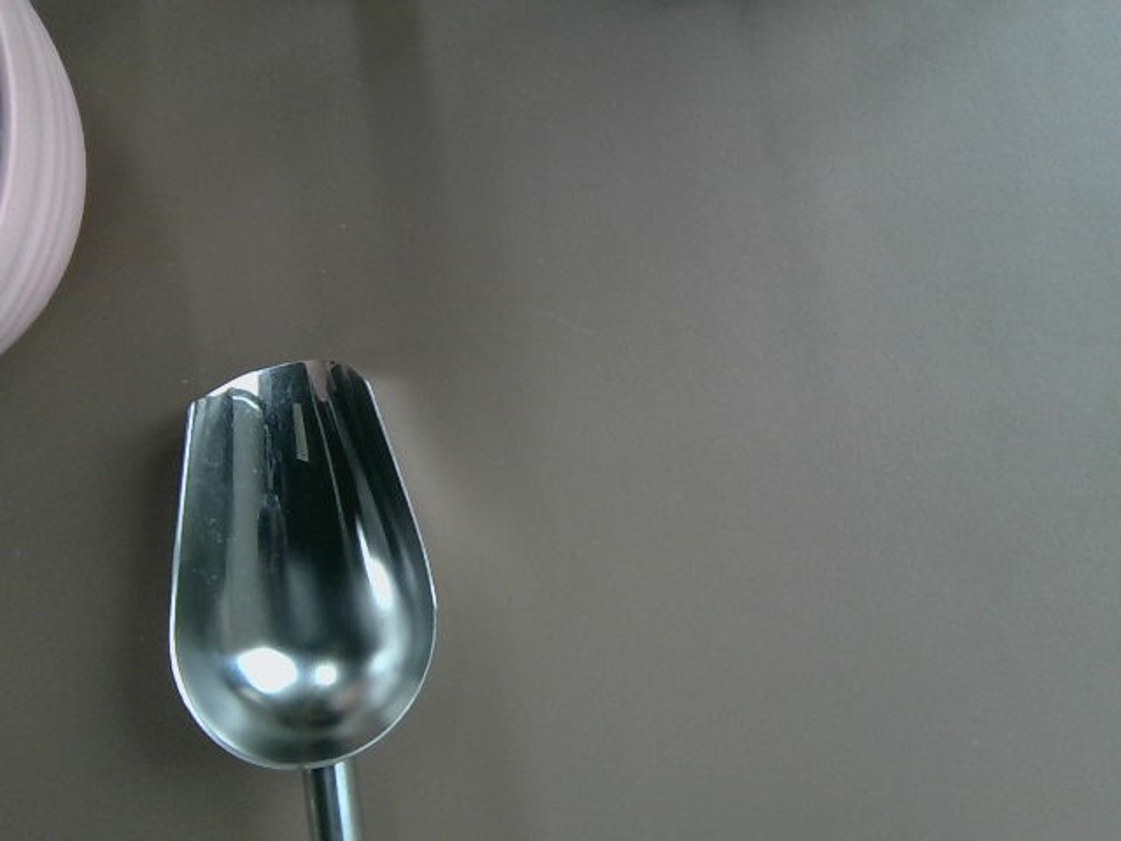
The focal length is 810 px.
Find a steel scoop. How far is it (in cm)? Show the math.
Pixel: (302, 582)
Edges: (294, 768), (318, 362)
Apparent size = sqrt((318 - 294)**2 + (768 - 362)**2) = 407 px
Actual size ~ 15.0 cm
Distance = focal length * actual size / apparent size = 810 * 15.0 / 407 = 29.9 cm
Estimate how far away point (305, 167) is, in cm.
32.4
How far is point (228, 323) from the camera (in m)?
0.327
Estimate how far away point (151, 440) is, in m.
0.329
